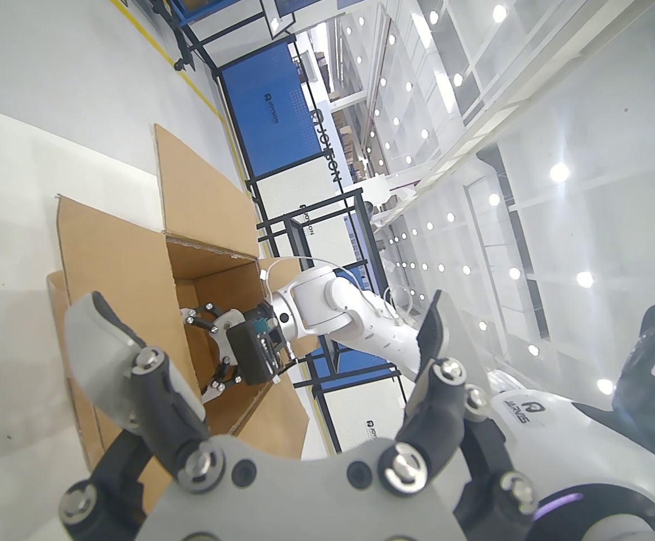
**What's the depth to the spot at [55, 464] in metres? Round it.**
0.2

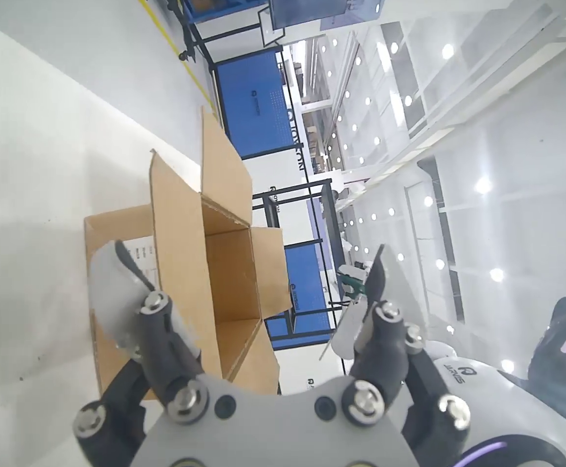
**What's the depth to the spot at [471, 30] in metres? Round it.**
3.3

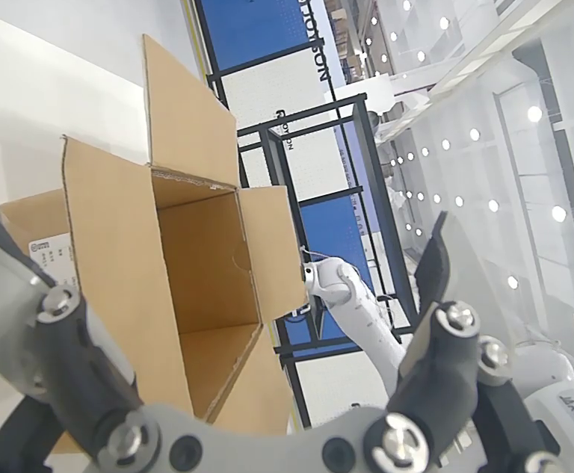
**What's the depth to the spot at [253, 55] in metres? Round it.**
3.1

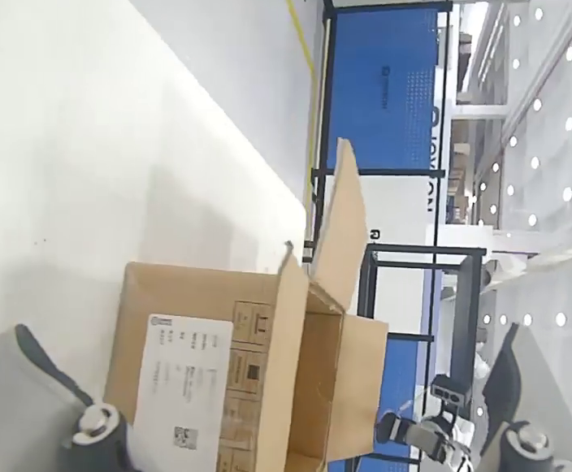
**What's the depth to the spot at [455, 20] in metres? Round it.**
3.6

